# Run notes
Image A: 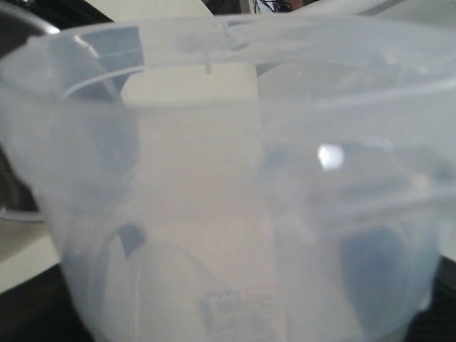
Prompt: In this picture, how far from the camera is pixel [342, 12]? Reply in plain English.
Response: 56.9 centimeters.

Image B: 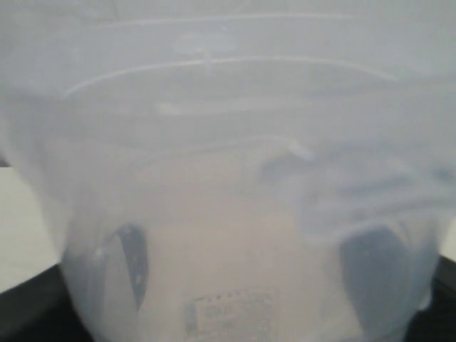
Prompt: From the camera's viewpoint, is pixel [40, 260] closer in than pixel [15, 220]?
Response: Yes.

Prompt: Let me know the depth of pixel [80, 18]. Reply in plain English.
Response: Maybe 38.0 centimeters.

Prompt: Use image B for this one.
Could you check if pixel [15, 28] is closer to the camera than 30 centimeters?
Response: No.

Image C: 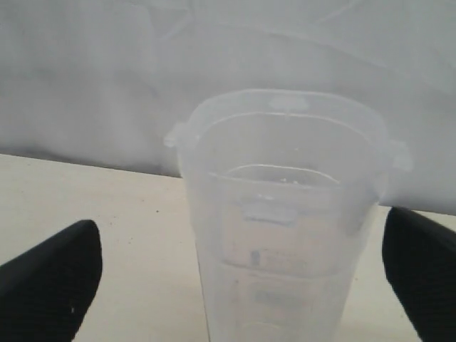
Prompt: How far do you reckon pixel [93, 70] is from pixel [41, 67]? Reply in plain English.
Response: They're about 6.6 centimeters apart.

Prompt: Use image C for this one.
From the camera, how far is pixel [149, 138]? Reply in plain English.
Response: The depth is 40.9 centimeters.

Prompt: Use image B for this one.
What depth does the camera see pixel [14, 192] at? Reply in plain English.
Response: It's about 44.2 centimeters away.

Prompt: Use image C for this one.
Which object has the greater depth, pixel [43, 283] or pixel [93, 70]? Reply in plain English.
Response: Farther: pixel [93, 70]

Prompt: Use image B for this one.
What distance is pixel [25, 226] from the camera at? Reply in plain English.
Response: Maybe 38.1 centimeters.

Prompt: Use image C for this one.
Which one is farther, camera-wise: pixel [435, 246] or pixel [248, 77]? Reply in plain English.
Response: Looks like pixel [248, 77].

